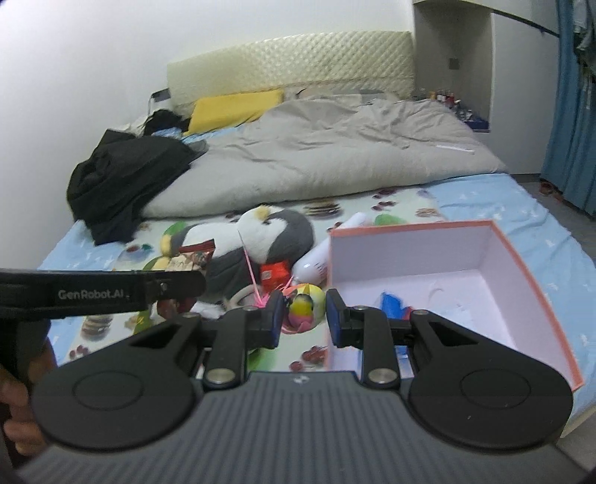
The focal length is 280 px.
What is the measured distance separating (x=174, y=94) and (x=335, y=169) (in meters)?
1.729

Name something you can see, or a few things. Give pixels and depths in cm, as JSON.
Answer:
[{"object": "shiny red packet", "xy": [273, 273], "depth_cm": 49.3}, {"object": "open salmon-edged box", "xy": [521, 271], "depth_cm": 32.3}, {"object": "plush penguin", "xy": [268, 238], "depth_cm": 50.0}, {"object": "small multicoloured ball toy", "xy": [304, 303], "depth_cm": 12.8}, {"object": "white bottle", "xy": [316, 264], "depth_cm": 49.8}, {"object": "fruit-print sheet", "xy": [390, 208], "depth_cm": 68.8}]

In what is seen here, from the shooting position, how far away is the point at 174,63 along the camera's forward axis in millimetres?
1644

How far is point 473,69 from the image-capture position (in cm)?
144.9

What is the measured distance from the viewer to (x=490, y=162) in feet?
2.667

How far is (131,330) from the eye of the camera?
1.491ft

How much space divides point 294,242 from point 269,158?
46.1 cm

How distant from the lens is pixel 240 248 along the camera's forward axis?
50.6cm

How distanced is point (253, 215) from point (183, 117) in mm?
1715

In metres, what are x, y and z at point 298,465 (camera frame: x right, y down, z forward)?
(-0.001, 0.038, 0.033)

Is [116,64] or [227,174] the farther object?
[116,64]

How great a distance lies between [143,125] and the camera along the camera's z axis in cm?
168.0

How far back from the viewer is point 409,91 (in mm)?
1729

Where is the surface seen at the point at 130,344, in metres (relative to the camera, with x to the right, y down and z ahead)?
(-0.050, 0.033, 0.063)

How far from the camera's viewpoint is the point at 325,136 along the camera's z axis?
96.2 cm

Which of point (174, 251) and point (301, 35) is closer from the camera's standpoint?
point (174, 251)

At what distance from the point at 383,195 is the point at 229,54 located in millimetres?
1629

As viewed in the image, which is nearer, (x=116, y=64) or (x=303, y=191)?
(x=303, y=191)
